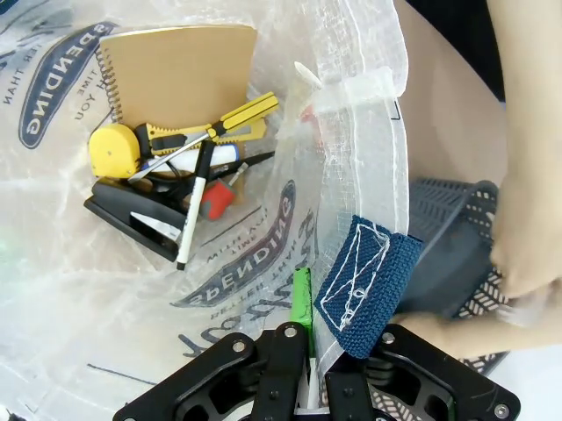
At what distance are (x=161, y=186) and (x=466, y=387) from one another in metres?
0.311

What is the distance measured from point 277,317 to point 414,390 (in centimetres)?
7.5

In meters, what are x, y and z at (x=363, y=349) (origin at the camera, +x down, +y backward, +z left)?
(0.040, -0.087, -0.024)

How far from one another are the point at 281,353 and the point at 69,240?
10.12 inches

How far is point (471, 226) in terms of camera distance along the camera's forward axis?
1.311 feet

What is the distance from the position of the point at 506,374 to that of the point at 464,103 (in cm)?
54.6

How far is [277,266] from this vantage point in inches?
7.79

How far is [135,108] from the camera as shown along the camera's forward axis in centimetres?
27.6

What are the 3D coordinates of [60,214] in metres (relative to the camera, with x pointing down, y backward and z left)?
(-0.002, -0.247, 0.207)

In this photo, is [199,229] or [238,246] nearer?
[238,246]

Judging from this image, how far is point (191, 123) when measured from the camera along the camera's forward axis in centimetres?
30.2

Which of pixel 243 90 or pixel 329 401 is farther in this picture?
pixel 243 90

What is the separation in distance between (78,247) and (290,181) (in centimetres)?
21.3

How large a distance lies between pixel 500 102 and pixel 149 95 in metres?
0.453

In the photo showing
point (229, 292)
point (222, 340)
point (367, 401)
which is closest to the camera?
point (367, 401)

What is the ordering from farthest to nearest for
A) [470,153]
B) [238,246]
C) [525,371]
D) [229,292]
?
1. [525,371]
2. [470,153]
3. [238,246]
4. [229,292]

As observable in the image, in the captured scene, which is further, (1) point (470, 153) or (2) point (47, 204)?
(1) point (470, 153)

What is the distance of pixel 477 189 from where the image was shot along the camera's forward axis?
26.7 centimetres

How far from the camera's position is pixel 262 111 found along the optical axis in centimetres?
29.3

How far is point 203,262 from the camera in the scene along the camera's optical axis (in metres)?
0.283

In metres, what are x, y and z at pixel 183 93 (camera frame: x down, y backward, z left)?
(-0.116, -0.274, 0.092)

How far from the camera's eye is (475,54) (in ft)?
1.124

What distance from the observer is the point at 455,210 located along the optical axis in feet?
0.881
